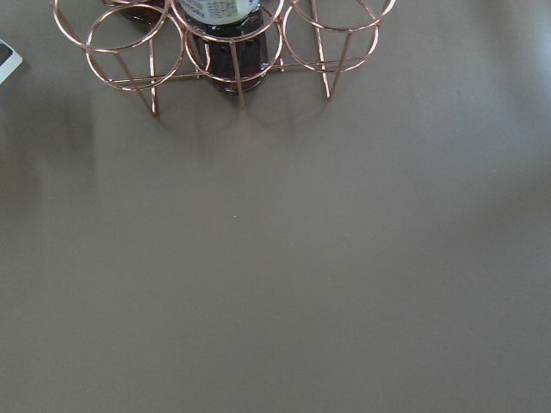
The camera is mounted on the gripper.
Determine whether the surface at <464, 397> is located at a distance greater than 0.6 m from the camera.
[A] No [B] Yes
A
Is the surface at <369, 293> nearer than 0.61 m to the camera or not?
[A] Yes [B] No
A
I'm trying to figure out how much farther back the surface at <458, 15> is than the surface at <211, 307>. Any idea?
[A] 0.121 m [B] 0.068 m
B
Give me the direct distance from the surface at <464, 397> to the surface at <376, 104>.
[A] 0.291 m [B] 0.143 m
A
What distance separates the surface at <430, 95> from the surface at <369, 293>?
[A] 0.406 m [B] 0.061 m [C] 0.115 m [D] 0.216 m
D
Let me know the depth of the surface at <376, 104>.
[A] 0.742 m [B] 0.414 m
B
